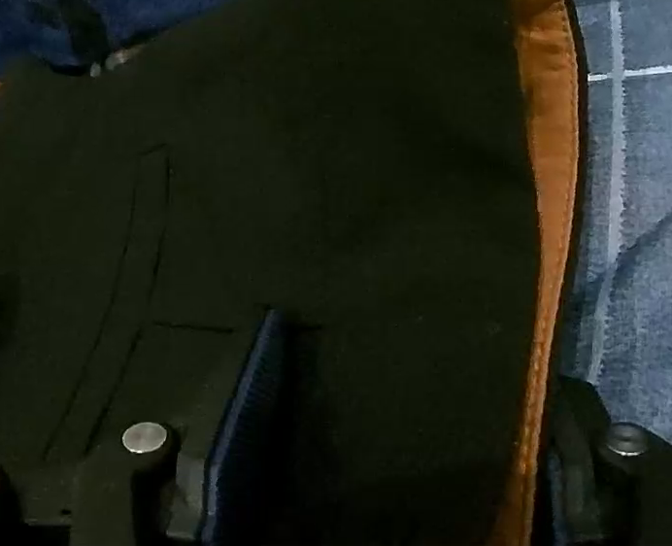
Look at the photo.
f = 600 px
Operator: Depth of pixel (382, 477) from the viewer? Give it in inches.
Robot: approximately 3.9in
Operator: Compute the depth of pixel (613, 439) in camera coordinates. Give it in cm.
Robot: approximately 7.9cm
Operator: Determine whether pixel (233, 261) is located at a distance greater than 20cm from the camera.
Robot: no
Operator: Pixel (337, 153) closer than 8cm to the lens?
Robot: no
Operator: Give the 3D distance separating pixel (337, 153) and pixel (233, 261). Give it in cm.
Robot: approximately 3.7cm
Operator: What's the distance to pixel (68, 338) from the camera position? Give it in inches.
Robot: approximately 6.7in
